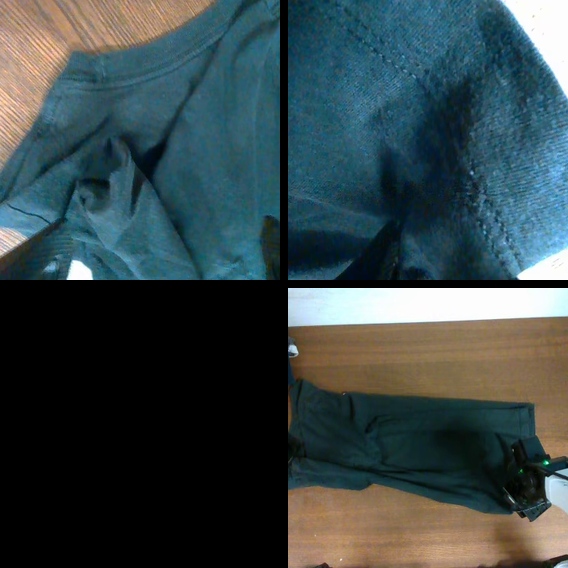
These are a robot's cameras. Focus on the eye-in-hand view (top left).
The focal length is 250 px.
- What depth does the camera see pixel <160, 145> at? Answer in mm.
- 192 mm
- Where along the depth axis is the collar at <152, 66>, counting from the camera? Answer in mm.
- 189 mm
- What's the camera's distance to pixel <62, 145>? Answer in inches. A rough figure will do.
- 7 in
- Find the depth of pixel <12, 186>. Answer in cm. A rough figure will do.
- 17 cm
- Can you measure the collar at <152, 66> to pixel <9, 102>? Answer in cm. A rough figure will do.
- 10 cm
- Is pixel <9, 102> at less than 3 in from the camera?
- Nope
